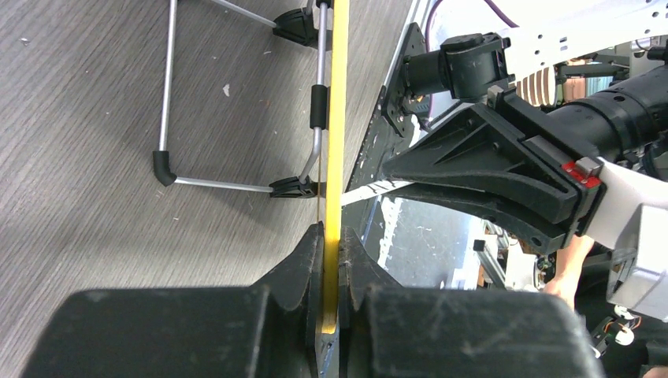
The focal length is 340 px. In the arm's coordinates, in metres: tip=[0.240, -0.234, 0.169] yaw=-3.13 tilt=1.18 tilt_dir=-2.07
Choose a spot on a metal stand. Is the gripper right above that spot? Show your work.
Metal stand: pixel (291, 27)
Where the gripper would land: (165, 223)
Error right in the picture ≈ 0.101 m
Error up in the picture ≈ 0.186 m
Picture right, in the arm's axes = (cos(yaw), sin(yaw)) = (cos(-3.13), sin(-3.13)) = (-1.000, -0.012)
Picture up, in the arm's axes = (-sin(yaw), cos(yaw)) = (0.012, -1.000)
Move = error right · picture right + error up · picture up = 0.101 · (-1.000, -0.012) + 0.186 · (0.012, -1.000) = (-0.099, -0.187) m
New position = tip + move = (0.240, -0.234) + (-0.099, -0.187) = (0.141, -0.421) m
Length of the move = √((-0.099)² + (-0.187)²) = 0.212 m
Lined up (within 0.02 m)? 0.212 ≥ 0.02, so no
